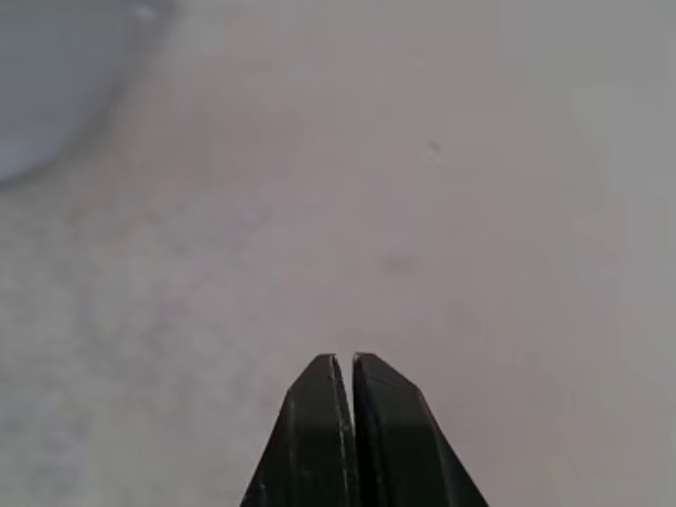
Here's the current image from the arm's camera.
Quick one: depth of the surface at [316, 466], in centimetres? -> 7.2 centimetres
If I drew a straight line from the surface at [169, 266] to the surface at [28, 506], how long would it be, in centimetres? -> 6.9 centimetres
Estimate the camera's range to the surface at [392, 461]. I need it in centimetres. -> 7.4 centimetres
